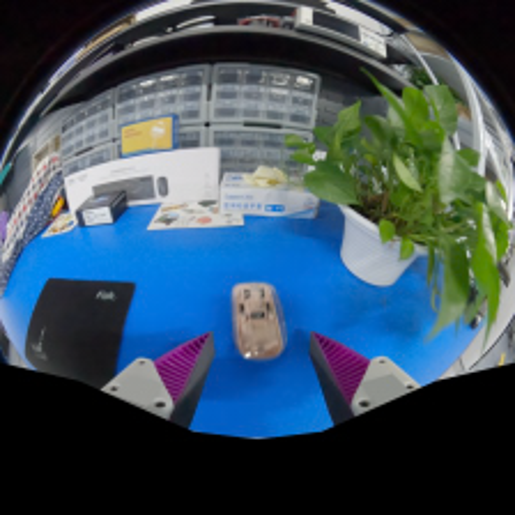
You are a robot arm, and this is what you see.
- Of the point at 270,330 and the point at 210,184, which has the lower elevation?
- The point at 270,330.
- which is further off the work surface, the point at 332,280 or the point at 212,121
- The point at 212,121.
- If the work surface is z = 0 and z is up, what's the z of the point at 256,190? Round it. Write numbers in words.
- Six centimetres.
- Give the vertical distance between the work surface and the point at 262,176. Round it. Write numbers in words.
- Nine centimetres.
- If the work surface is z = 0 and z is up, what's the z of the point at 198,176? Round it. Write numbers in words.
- Seven centimetres.
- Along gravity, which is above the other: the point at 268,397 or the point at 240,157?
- The point at 240,157.
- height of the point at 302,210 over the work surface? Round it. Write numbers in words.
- Two centimetres.
